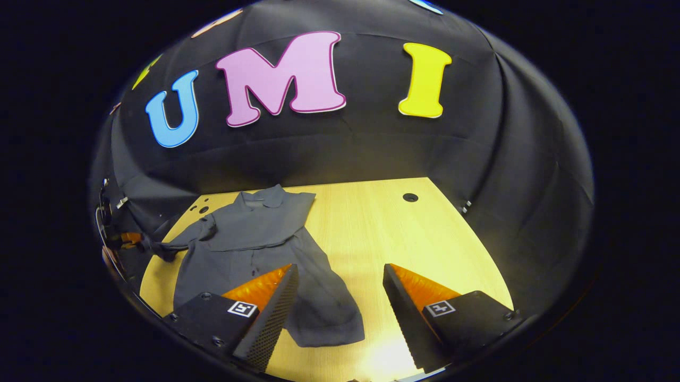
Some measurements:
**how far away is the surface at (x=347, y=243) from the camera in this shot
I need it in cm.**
about 41.5 centimeters

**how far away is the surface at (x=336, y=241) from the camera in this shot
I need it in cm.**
about 42.5 centimeters

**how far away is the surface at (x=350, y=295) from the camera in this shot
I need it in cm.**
about 28.1 centimeters

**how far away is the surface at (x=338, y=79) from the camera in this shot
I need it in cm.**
about 35.2 centimeters

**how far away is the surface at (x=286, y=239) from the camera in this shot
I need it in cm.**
about 41.7 centimeters

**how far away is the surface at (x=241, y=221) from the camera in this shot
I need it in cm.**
about 49.6 centimeters

